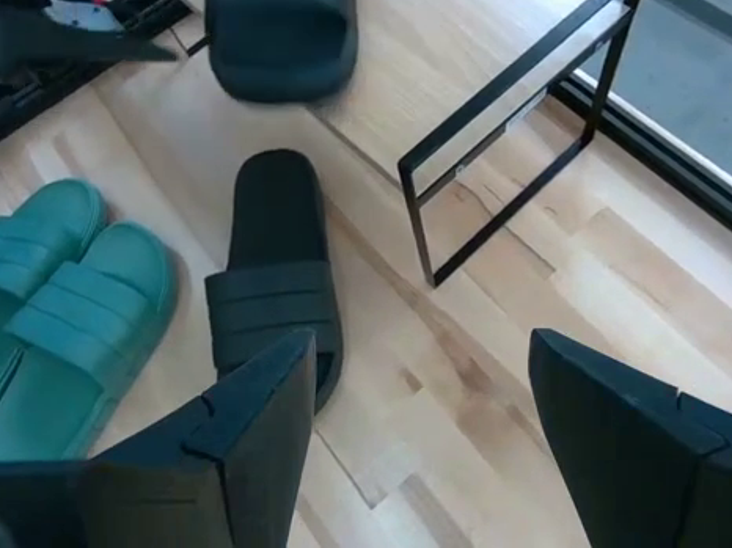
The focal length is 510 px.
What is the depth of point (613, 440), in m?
0.08
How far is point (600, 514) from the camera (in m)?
0.08
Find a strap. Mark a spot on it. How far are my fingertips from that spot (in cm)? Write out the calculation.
Where the fingertips would meet: pixel (436, 354), depth ≈ 10.9 cm
Strap: pixel (80, 321), depth ≈ 40.7 cm
Forward = object depth - fingertip depth = 40.7 - 10.9 = 29.8 cm
Right of the fingertips ≈ -25.5 cm
Down from the fingertips ≈ 2.5 cm
Total distance = sqrt(forward^2 + right^2 + down^2) = sqrt(29.8^2 + (-25.5)^2 + 2.5^2) = 39.3 cm
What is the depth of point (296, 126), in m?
0.53
